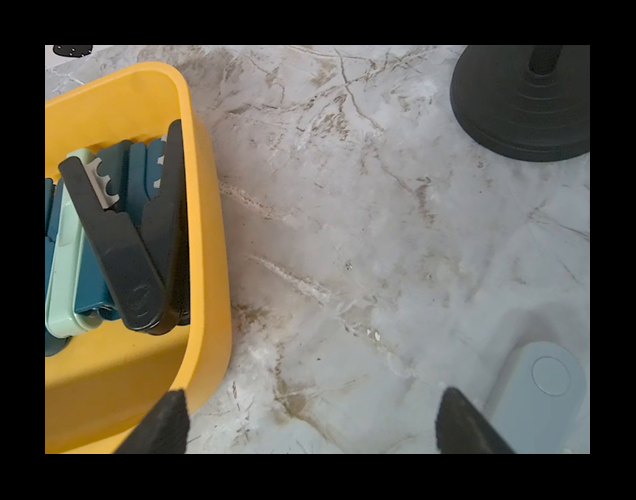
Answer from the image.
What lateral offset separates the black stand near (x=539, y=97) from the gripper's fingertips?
right by 15.0 cm

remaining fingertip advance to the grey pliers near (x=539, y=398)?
5.9 cm

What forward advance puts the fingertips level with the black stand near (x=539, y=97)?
19.3 cm

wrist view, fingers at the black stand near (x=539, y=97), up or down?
up

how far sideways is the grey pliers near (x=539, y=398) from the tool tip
right by 10.8 cm

